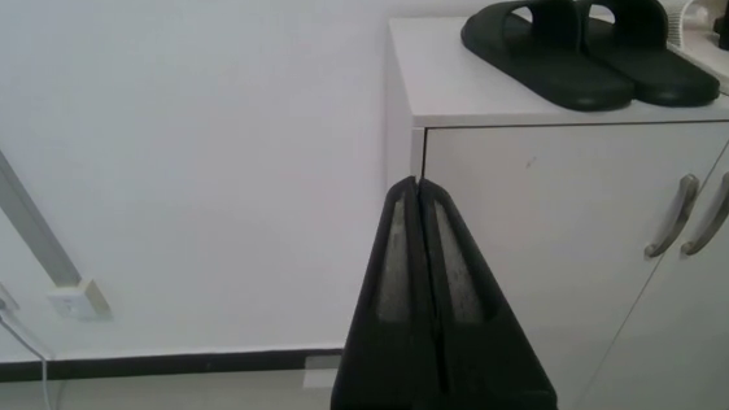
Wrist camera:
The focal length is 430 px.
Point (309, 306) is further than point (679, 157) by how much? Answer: 44.1 cm.
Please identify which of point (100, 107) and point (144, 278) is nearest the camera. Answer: Point (100, 107).
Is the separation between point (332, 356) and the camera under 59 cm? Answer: No.
